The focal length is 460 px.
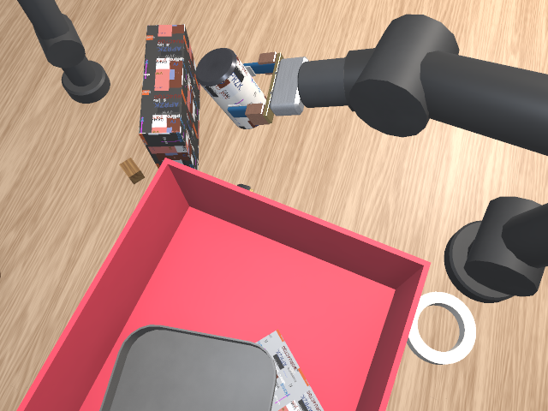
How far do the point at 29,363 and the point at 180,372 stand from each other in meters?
0.237

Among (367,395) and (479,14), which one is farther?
(479,14)

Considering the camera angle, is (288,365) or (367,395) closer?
(367,395)

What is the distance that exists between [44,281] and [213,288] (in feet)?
0.908

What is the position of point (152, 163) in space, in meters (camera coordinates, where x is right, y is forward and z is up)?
(-0.221, 0.857, 0.078)

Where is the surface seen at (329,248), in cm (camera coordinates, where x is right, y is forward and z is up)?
(8.6, 70.9, -6.7)

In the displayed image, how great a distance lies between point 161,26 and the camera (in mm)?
772

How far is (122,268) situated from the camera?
0.656m

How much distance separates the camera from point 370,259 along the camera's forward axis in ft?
2.206

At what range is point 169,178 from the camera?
0.691 meters

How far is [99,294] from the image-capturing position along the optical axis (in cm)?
62.2

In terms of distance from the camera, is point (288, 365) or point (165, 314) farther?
point (165, 314)

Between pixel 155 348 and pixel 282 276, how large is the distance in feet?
0.747

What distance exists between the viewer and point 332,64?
60.4 cm

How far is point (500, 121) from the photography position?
0.475 m

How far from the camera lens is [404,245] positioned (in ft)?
2.597

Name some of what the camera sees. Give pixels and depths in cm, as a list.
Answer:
- block (132, 170): 81.9 cm
- box (169, 97): 72.2 cm
- can (229, 83): 64.4 cm

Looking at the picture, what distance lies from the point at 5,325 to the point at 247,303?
38.1 centimetres
